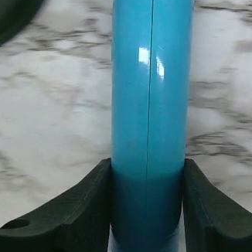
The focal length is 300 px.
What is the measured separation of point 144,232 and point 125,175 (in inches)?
1.01

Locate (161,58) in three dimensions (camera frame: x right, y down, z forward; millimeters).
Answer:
(14, -26, 114)

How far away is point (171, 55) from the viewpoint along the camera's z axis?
0.115 m

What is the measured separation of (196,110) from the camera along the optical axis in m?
0.150

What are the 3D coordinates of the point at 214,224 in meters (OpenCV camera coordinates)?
(0.021, 0.023, 0.070)

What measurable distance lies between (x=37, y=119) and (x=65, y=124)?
1.5 cm

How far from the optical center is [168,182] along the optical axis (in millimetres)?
124

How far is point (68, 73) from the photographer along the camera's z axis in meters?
0.157

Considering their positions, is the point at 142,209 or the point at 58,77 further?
the point at 58,77

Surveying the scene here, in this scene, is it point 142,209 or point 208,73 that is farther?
point 208,73

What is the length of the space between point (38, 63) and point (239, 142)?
110 mm

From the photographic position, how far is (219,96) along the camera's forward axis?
14.8 centimetres

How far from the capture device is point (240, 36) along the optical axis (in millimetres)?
144

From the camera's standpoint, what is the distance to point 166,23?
113 mm

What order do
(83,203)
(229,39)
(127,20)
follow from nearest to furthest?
(83,203) < (127,20) < (229,39)

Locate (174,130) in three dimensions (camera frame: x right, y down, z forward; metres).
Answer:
(0.020, 0.002, 0.121)

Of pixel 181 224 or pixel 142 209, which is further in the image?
pixel 181 224

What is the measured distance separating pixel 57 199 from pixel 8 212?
85mm

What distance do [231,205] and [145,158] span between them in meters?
0.043

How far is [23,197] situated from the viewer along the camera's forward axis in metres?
0.166

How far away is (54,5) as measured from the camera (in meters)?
0.156

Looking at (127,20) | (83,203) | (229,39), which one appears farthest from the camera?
(229,39)

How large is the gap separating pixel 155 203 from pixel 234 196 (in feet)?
0.167
